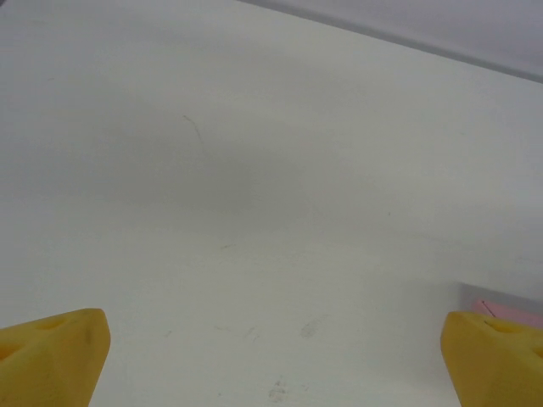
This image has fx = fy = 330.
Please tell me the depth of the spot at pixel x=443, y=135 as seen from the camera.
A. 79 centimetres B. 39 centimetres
B.
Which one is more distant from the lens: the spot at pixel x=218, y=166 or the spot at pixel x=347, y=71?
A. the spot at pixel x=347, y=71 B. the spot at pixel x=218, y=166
A.
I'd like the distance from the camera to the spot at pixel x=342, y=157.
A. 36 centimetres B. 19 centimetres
A.
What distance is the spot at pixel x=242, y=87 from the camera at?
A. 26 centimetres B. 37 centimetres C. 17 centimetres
B.
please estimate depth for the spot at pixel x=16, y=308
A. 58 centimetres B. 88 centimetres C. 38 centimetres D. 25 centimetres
D.
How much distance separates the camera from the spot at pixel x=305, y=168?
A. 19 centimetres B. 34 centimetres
B.
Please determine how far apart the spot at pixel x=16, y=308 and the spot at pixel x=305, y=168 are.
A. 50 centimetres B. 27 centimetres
B.
